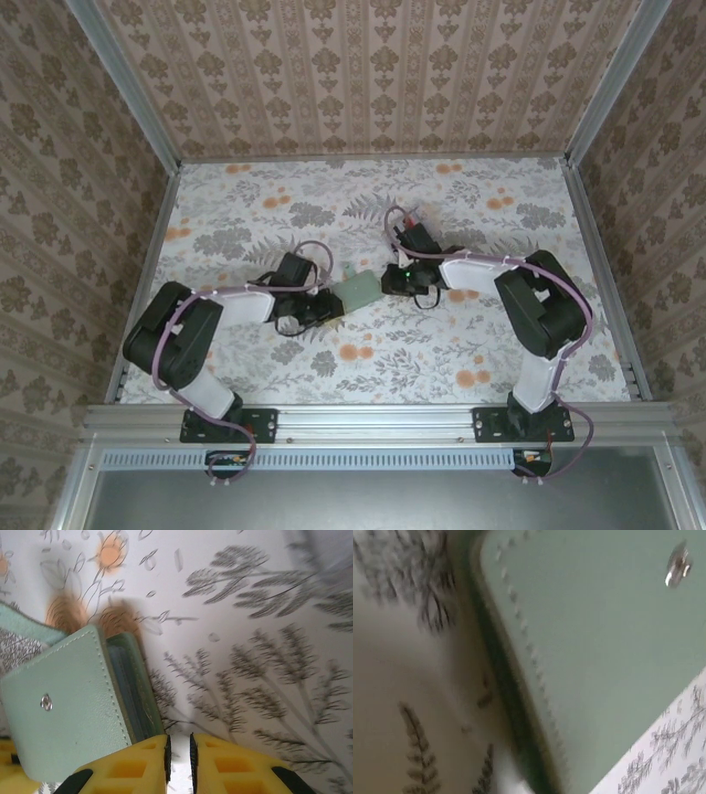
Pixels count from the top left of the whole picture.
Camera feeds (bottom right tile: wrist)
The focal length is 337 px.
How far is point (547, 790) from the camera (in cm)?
8.5
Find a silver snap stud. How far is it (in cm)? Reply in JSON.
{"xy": [676, 565], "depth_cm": 8.1}
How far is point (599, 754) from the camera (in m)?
0.087
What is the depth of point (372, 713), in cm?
6.4
